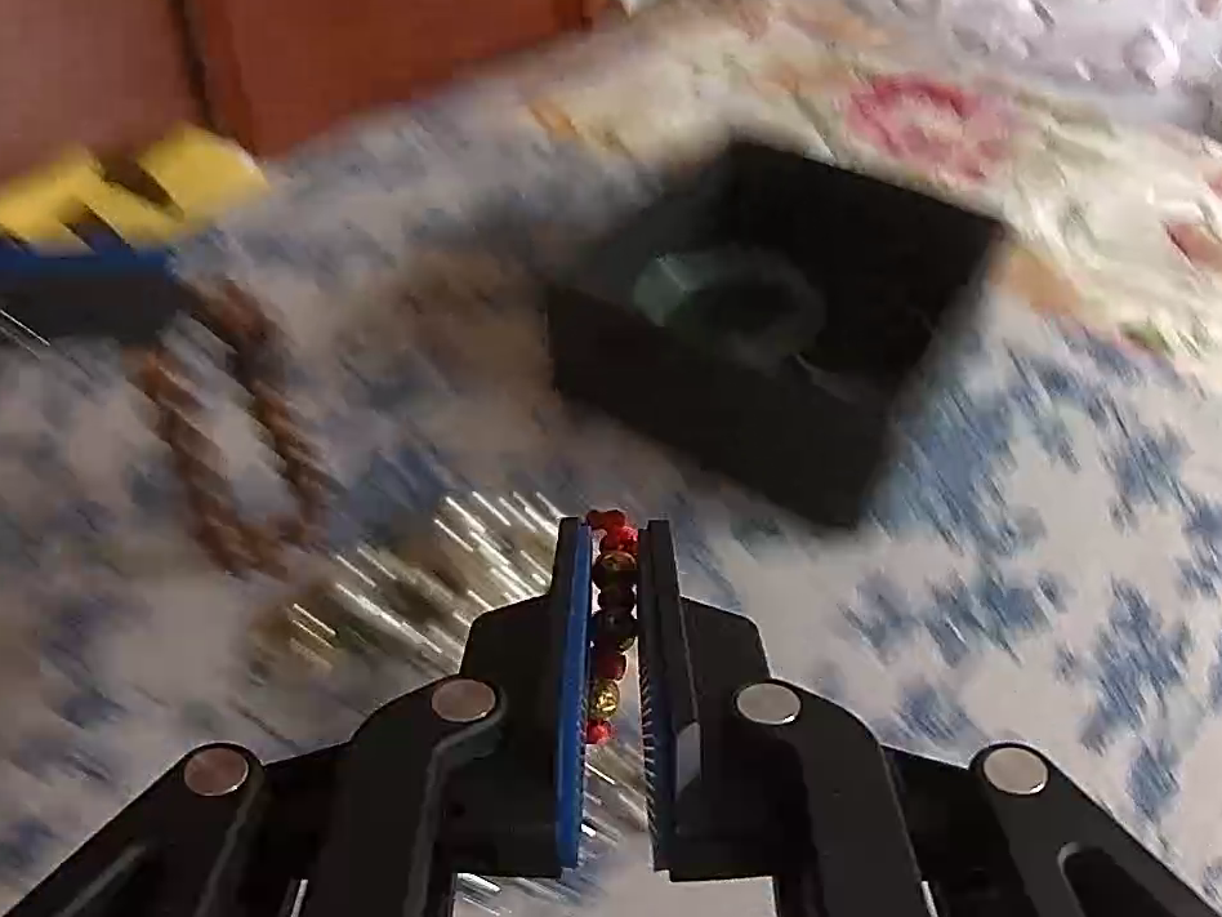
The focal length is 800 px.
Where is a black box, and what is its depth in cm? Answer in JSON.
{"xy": [763, 321], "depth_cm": 30.9}
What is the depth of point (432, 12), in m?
1.11
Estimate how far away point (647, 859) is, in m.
0.17
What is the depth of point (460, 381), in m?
0.31
